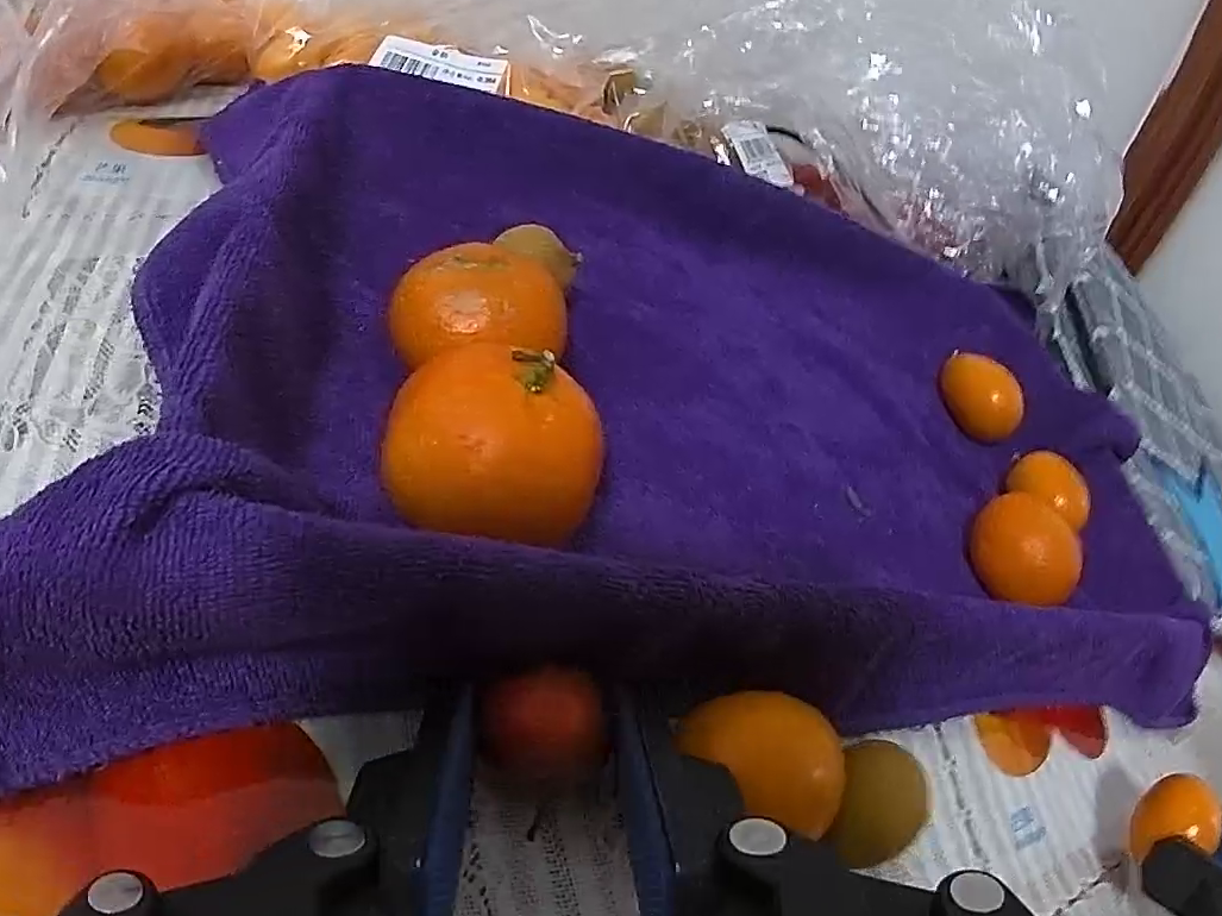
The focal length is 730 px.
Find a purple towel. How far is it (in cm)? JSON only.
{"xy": [746, 307], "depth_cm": 25.7}
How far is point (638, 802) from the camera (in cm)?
9.0
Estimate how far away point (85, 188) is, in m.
0.185
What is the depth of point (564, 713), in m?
0.111
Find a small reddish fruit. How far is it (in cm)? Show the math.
Location: (544, 720)
Opposite edges: (543, 669), (543, 777)
Size in the image = 777 - 669 = 108 px
True size ~ 1.7 cm
Distance = focal length * true size / size in the image = 730 * 1.7 / 108 = 11.5 cm
